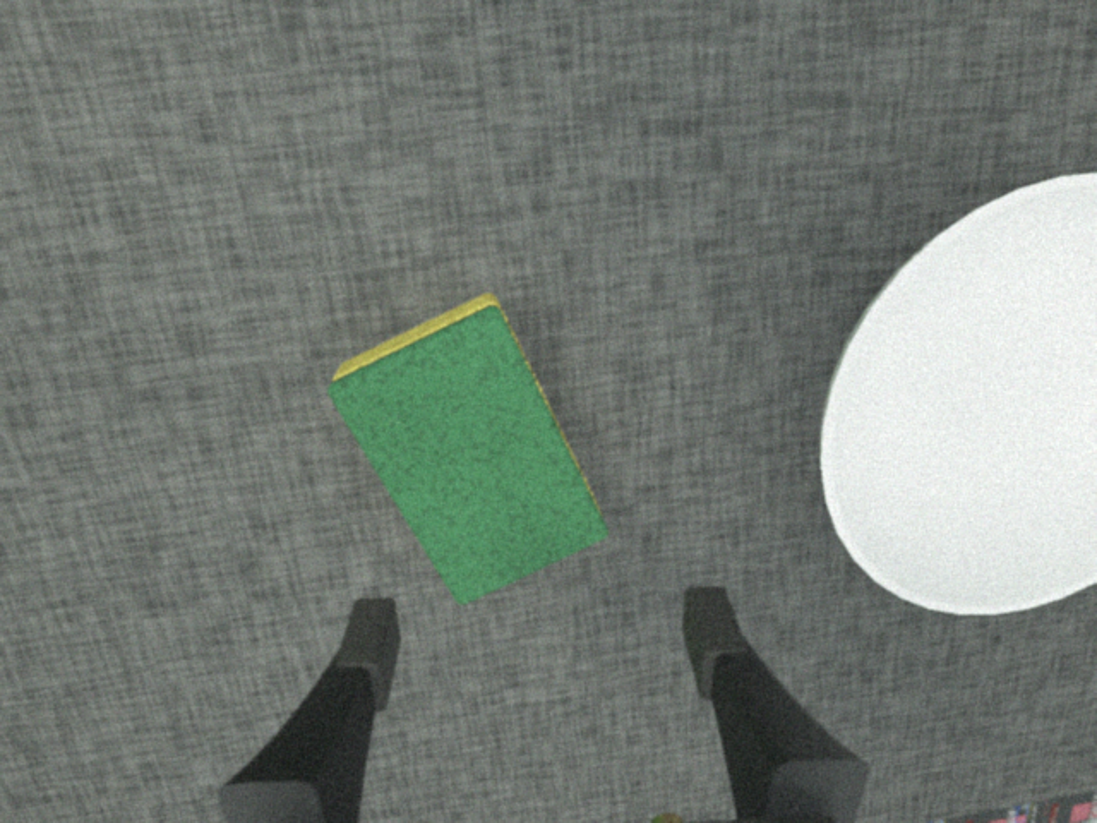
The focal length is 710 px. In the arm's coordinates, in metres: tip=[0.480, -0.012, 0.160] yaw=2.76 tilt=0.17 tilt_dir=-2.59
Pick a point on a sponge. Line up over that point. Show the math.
Sponge: at (468, 450)
Spot straight below the gripper: (515, 483)
Error right in the image ~ -0.013 m
Error up in the image ~ 0.012 m
Image right, in the arm's axes = (cos(yaw), sin(yaw)) = (cos(2.76), sin(2.76)) = (-0.928, 0.372)
Image up, in the arm's axes = (-sin(yaw), cos(yaw)) = (-0.372, -0.928)
Move = error right * image right + error up * image up = -0.013 * (-0.928, 0.372) + 0.012 * (-0.372, -0.928) = (0.008, -0.016) m
Target = tip + move = (0.480, -0.012) + (0.008, -0.016) = (0.488, -0.028) m
Length of the move = sqrt(0.008**2 + (-0.016)**2) = 0.018 m
Lined up before the move (within 0.02 m)? 0.018 < 0.02, so yes
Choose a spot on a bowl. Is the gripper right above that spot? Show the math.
Bowl: at (976, 410)
Spot straight below the gripper: (515, 483)
Error right in the image ~ 0.170 m
Error up in the image ~ 0.005 m
Image right, in the arm's axes = (cos(yaw), sin(yaw)) = (cos(2.76), sin(2.76)) = (-0.928, 0.372)
Image up, in the arm's axes = (-sin(yaw), cos(yaw)) = (-0.372, -0.928)
Move = error right * image right + error up * image up = 0.170 * (-0.928, 0.372) + 0.005 * (-0.372, -0.928) = (-0.160, 0.059) m
Target = tip + move = (0.480, -0.012) + (-0.160, 0.059) = (0.320, 0.047) m
Length of the move = sqrt((-0.160)**2 + 0.059**2) = 0.171 m
Lined up (within 0.02 m)? 0.171 >= 0.02, so no
